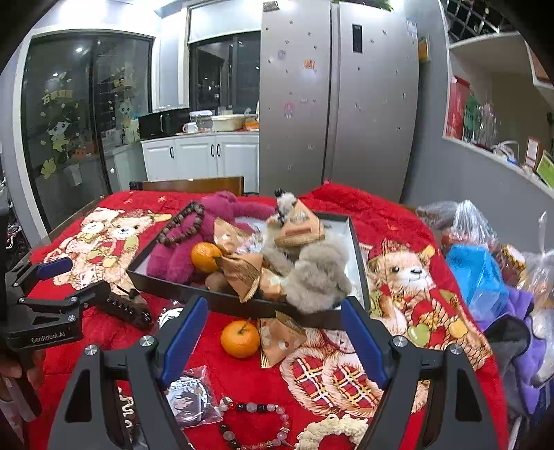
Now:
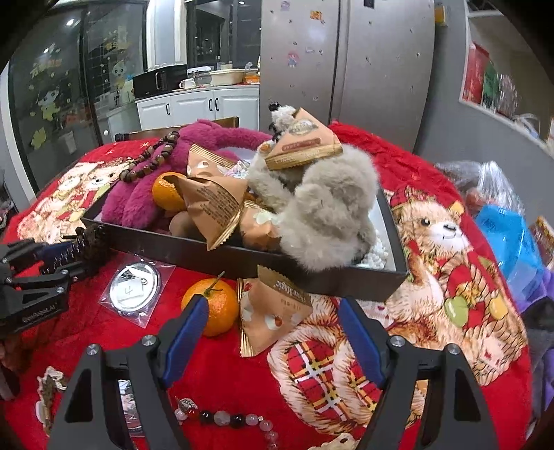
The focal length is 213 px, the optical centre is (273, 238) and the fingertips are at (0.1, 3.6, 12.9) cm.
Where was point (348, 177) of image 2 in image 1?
[327, 256]
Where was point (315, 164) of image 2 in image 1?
[307, 247]
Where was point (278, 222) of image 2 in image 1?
[284, 284]
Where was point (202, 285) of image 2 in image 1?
[234, 325]
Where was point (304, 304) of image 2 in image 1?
[301, 334]
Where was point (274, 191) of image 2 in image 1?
[281, 262]
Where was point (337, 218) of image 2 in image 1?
[320, 282]
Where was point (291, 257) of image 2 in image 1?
[292, 305]
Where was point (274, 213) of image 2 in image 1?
[281, 276]
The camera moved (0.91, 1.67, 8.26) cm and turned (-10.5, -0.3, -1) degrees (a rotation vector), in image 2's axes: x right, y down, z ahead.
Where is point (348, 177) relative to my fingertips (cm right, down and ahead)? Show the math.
Same point in image 1: (327, 256)
Lens distortion: too large to triangulate
Estimated depth ≈ 11.4 cm
Right of the camera ≈ 4.3 cm
Down from the camera ≈ -3.5 cm
Offset = (right, down, depth) - fingertips = (4.3, -3.5, 11.4) - (0.1, 3.6, 12.9) = (4.2, -7.1, -1.5) cm
Between the fingers? no
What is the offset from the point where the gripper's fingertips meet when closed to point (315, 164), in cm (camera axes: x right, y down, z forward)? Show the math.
Same point in image 1: (307, 247)
Lens distortion: too large to triangulate
Estimated depth ≈ 12.6 cm
Right of the camera ≈ 2.7 cm
Down from the camera ≈ -4.6 cm
Offset = (right, down, depth) - fingertips = (2.7, -4.6, 12.6) - (0.1, 3.6, 12.9) = (2.6, -8.2, -0.3) cm
Between the fingers? no
